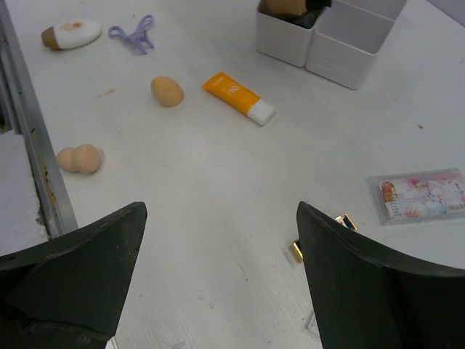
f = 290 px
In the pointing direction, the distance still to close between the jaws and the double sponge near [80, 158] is 0.166 meters.
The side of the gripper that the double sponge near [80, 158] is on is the left.
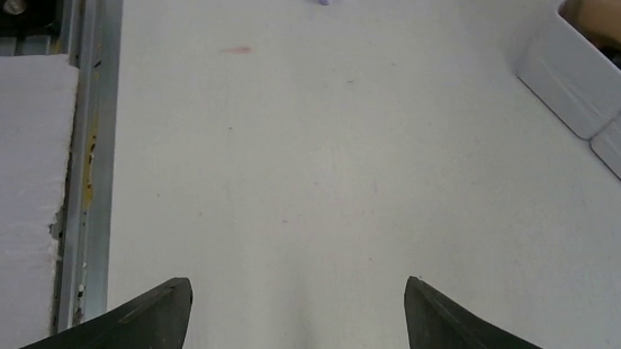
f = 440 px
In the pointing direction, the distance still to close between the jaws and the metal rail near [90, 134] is 0.219 meters.
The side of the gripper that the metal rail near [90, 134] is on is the left.
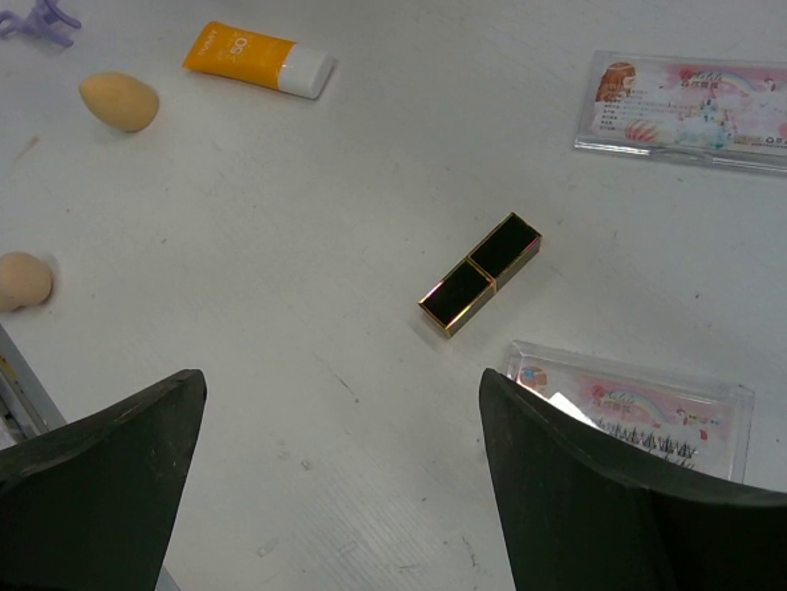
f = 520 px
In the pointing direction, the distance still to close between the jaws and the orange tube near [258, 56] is 0.295 meters.
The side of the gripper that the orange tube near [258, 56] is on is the left.
